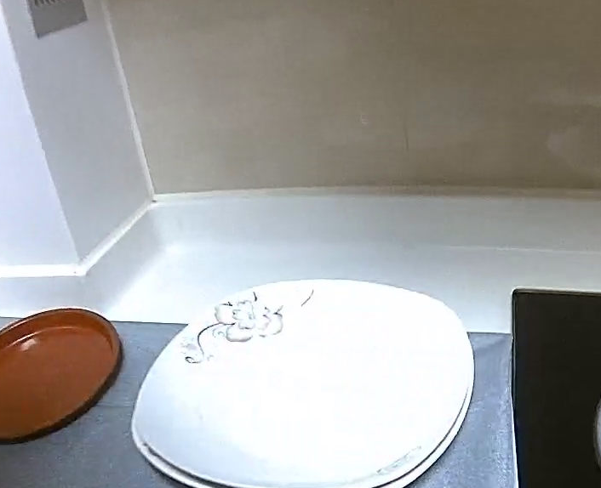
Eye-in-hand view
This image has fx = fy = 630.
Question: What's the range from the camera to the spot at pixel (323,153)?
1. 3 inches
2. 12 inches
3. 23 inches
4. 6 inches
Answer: 3

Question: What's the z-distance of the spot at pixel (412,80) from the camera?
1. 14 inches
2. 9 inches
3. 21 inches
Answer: 3

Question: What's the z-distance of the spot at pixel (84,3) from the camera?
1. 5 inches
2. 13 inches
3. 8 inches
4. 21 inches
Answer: 4

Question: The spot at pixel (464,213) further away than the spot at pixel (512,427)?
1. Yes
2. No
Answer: 1

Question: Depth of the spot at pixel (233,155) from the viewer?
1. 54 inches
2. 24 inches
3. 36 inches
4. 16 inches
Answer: 2

